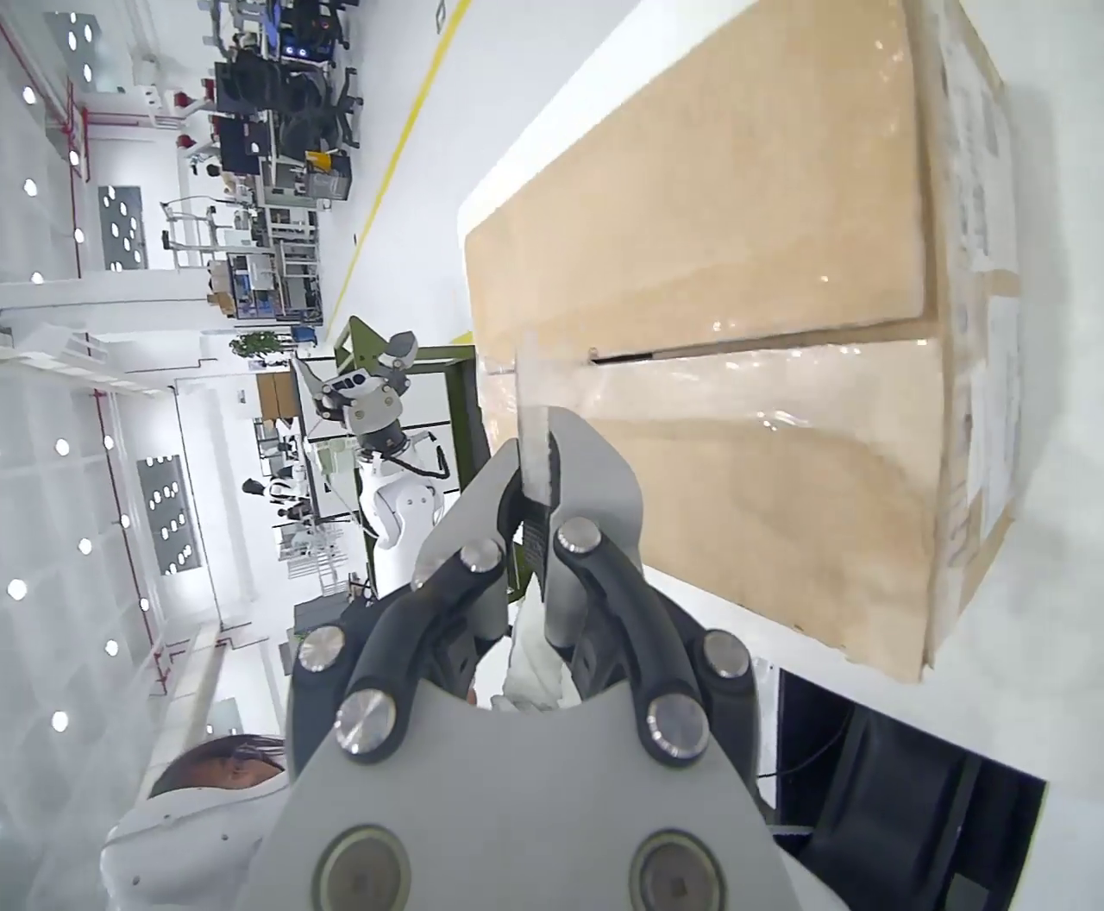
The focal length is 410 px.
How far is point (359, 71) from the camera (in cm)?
316.3
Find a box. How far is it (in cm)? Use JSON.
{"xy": [776, 251], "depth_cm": 14.3}
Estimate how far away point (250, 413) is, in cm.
172.7
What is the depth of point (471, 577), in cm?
8.1
